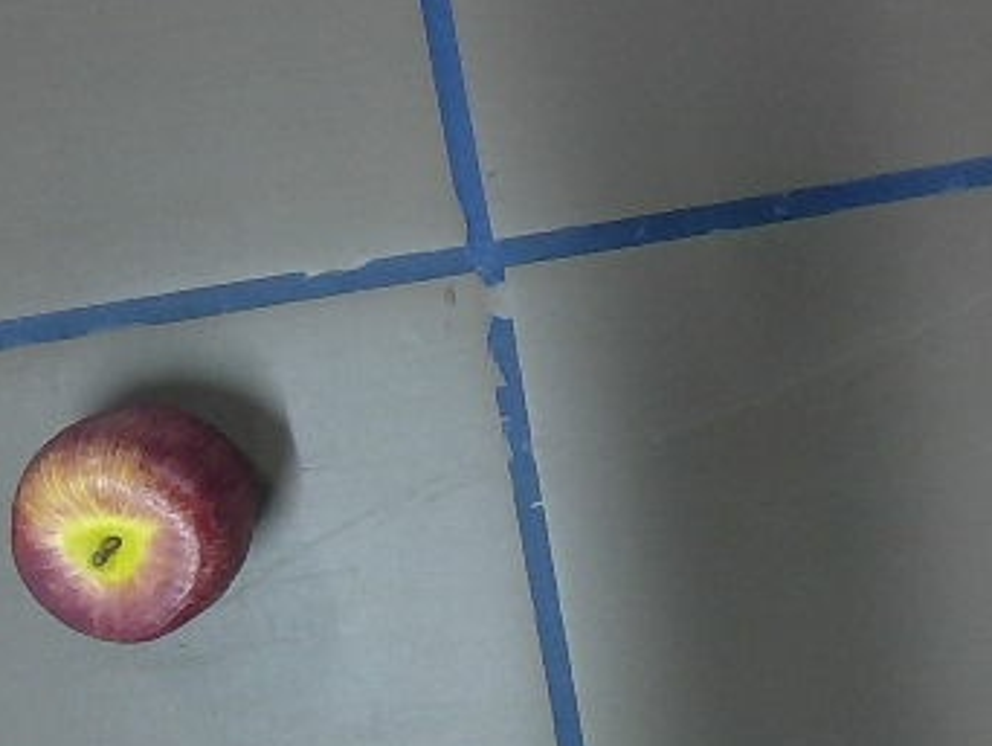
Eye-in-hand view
> Looking at the picture, what's the actual width of the red apple at (134, 509)? Reply in plain English.
The breadth of the red apple at (134, 509) is about 7.9 centimeters.
